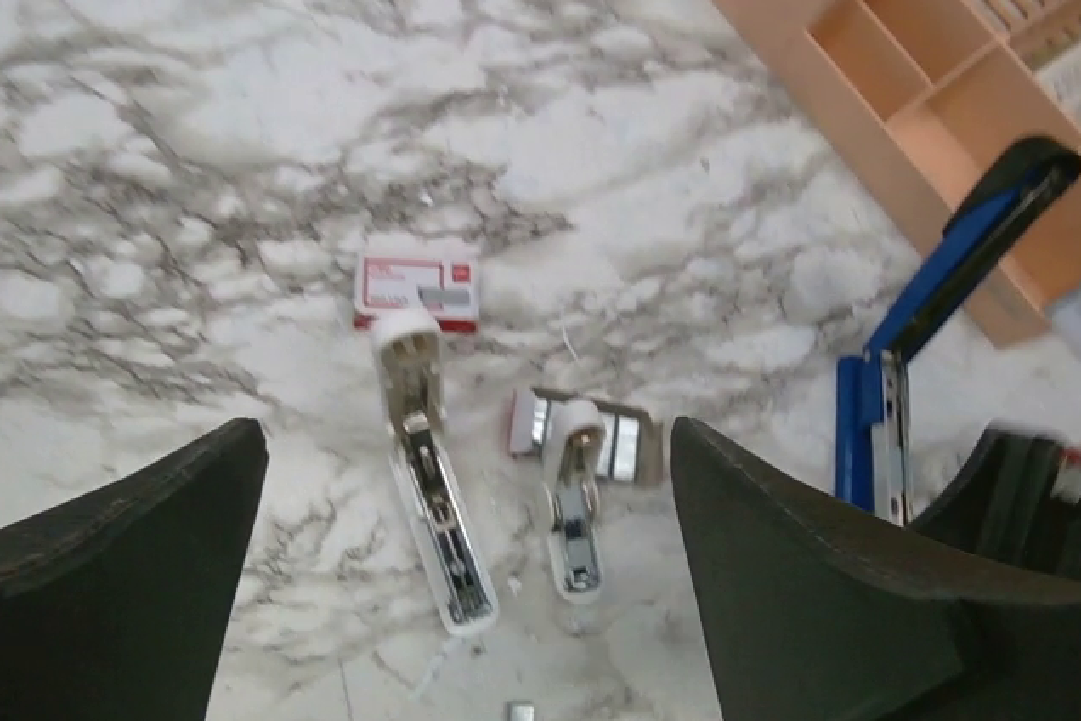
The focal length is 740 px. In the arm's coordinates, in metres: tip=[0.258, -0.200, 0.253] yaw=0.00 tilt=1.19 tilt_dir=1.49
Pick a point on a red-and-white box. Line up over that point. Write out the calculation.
Red-and-white box: at (417, 286)
Where the gripper would land: (395, 525)
Gap right in the picture ≈ 0.007 m
Gap up in the picture ≈ 0.125 m
Picture right, in the arm's axes = (cos(yaw), sin(yaw)) = (cos(0.00), sin(0.00)) = (1.000, 0.000)
Picture up, in the arm's axes = (-sin(yaw), cos(yaw)) = (0.000, 1.000)
Move = gap right * picture right + gap up * picture up = 0.007 * (1.000, 0.000) + 0.125 * (0.000, 1.000) = (0.007, 0.125) m
New position = tip + move = (0.258, -0.200) + (0.007, 0.125) = (0.265, -0.075) m
Distance to move = sqrt(0.007^2 + 0.125^2) = 0.125 m
Lined up already (within 0.02 m)? 0.125 >= 0.02, so no
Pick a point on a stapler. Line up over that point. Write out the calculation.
Stapler: at (442, 512)
Where the gripper would land: (395, 525)
Gap right in the picture ≈ 0.022 m
Gap up in the picture ≈ 0.004 m
Picture right, in the arm's axes = (cos(yaw), sin(yaw)) = (cos(0.00), sin(0.00)) = (1.000, 0.000)
Picture up, in the arm's axes = (-sin(yaw), cos(yaw)) = (0.000, 1.000)
Move = gap right * picture right + gap up * picture up = 0.022 * (1.000, 0.000) + 0.004 * (0.000, 1.000) = (0.022, 0.004) m
New position = tip + move = (0.258, -0.200) + (0.022, 0.004) = (0.280, -0.196) m
Distance to move = sqrt(0.022^2 + 0.004^2) = 0.022 m
Lined up already (within 0.02 m)? 0.022 >= 0.02, so no
